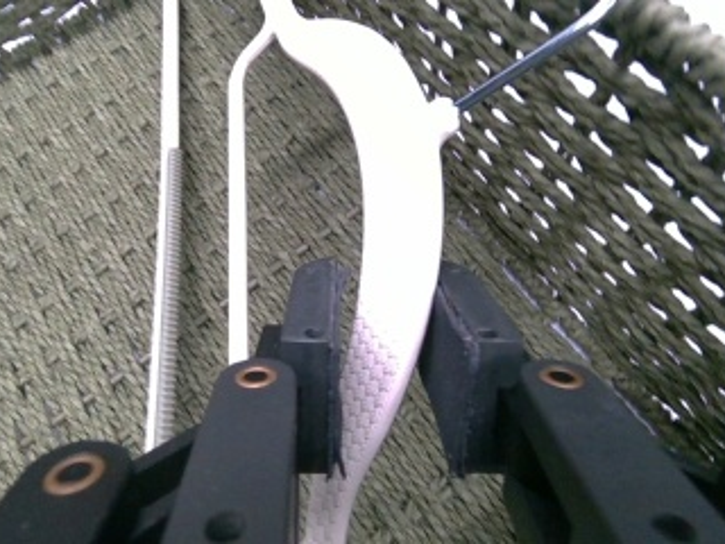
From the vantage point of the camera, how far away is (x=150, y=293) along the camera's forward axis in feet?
0.64

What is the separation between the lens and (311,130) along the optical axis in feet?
0.72

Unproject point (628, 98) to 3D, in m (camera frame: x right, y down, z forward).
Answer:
(0.055, -0.036, 0.106)

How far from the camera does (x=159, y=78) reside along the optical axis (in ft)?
0.77

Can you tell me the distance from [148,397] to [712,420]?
188 mm

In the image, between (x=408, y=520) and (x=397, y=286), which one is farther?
(x=408, y=520)

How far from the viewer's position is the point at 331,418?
0.08 metres

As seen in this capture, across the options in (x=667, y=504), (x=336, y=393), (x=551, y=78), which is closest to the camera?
(x=667, y=504)

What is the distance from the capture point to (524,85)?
12.9 cm

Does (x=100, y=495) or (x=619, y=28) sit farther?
(x=619, y=28)

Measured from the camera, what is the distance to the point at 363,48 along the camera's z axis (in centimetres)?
8.7

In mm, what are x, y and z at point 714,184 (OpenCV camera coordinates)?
(70, -17, 102)

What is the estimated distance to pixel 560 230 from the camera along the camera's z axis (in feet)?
0.51

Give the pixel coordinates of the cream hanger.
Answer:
[393, 171]

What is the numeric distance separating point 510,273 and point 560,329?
0.03 meters

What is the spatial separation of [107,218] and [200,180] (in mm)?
44

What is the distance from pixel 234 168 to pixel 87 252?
0.07m

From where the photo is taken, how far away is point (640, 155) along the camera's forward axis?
11.3 cm
